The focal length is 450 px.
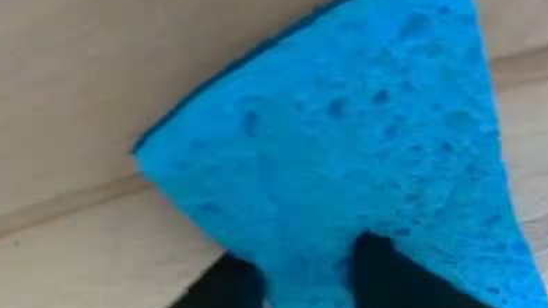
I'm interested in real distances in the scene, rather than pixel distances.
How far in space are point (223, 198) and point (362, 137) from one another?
2.9 centimetres

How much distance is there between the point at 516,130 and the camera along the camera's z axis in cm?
10.0

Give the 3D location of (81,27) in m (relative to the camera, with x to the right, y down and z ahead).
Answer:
(-0.032, -0.021, 0.074)

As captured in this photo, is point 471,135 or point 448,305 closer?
point 448,305

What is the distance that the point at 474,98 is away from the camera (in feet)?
0.306

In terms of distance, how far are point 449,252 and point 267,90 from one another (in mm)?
61

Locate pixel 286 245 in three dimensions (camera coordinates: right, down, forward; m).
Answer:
(0.002, 0.019, 0.093)

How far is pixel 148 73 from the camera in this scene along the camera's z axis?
0.080 metres

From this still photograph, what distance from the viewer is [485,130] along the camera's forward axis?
0.320ft

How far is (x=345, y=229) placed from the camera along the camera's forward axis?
9.7 cm

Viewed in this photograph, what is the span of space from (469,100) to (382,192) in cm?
2.5

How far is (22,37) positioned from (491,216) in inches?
4.06

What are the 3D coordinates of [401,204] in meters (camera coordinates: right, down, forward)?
(0.028, 0.011, 0.099)

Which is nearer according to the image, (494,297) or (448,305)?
(448,305)

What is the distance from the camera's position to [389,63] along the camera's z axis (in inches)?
3.33

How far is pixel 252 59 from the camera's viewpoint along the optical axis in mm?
80

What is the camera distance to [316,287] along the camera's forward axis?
0.101 metres

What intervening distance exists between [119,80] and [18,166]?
2.5cm

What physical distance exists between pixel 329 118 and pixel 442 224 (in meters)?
0.041

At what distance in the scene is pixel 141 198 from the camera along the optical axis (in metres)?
0.090
